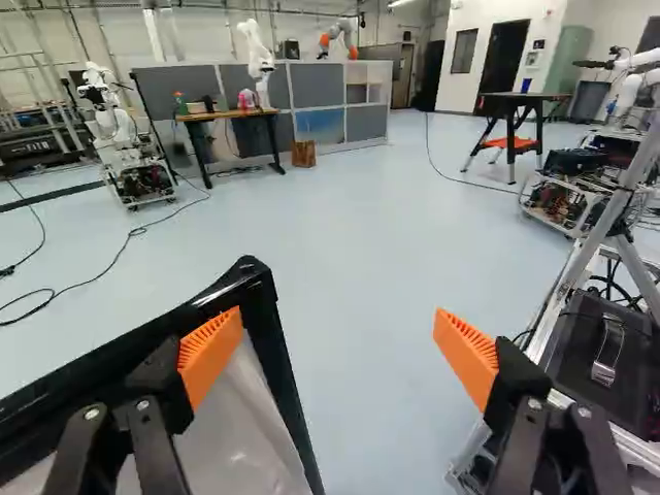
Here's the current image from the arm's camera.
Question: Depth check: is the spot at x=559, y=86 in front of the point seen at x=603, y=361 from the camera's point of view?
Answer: no

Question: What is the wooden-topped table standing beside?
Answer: A grey partition

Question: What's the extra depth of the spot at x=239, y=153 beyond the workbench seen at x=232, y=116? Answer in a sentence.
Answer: The spot at x=239, y=153 is 0.67m farther back.

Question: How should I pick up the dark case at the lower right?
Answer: Grip it by its metal handle and ease it out without snagging the nearby cables or frame.

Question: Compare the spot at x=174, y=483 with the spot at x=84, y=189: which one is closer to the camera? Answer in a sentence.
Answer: The closer one is the spot at x=174, y=483.

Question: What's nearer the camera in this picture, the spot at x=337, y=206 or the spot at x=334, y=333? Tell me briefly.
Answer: Should be the spot at x=334, y=333.

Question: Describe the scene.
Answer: This is a large workshop or robotics lab with a pale blue-grey floor and several white robot arms around the room. A wooden-topped table stands by a grey partition at the back, and black cables run across the floor. In the foreground are two orange gripper fingers, with a black-rimmed container holding a pale plastic liner at the lower left.

